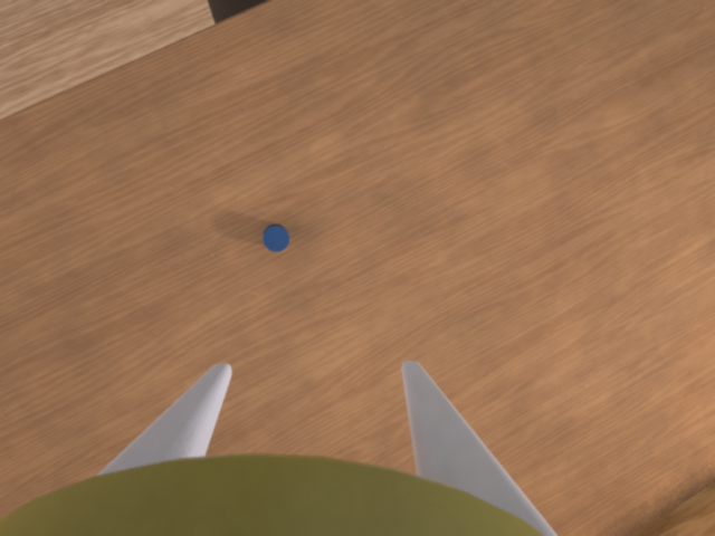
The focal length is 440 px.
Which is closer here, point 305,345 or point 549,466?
point 305,345

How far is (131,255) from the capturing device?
1.143 ft

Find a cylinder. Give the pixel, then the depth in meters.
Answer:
(276, 238), 0.348 meters

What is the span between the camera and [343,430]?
1.367ft

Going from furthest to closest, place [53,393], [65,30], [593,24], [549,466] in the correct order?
1. [65,30]
2. [549,466]
3. [593,24]
4. [53,393]

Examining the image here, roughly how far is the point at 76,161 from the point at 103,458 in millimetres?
249

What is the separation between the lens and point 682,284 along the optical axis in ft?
1.530

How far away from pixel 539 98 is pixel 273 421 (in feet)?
1.250

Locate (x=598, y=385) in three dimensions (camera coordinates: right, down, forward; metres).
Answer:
(0.259, 0.127, 0.469)

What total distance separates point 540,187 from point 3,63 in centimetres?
127.7

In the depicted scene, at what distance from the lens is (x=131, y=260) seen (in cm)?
34.9

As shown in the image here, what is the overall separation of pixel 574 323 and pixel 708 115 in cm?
24.5

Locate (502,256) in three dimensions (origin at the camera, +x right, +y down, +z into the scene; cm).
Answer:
(13.8, -1.1, 41.6)

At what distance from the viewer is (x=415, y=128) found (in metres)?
0.376

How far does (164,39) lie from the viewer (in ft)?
3.636

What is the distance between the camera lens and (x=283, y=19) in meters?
0.339

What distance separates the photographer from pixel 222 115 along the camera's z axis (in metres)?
0.343

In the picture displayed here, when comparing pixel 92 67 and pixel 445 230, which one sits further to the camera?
pixel 92 67
